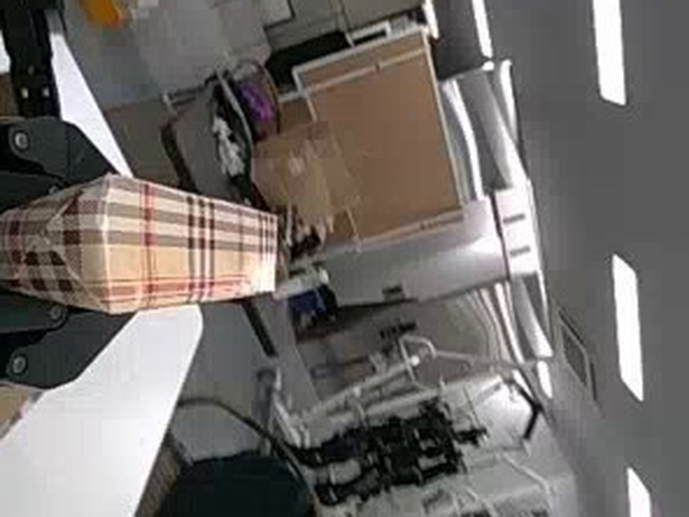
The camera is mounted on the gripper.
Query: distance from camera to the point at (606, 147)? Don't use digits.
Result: Three hundred thirty-eight centimetres
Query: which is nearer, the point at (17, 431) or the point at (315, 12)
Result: The point at (17, 431)
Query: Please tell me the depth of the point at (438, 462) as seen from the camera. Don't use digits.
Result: Three hundred eleven centimetres
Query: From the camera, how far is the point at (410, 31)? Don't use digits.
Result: Three hundred twenty-three centimetres
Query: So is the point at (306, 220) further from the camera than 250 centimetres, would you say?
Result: Nope
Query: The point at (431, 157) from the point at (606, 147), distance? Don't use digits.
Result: One hundred sixteen centimetres
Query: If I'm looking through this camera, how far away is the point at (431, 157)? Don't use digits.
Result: Three hundred sixty-three centimetres
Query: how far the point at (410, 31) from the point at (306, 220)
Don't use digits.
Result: One hundred ninety-one centimetres
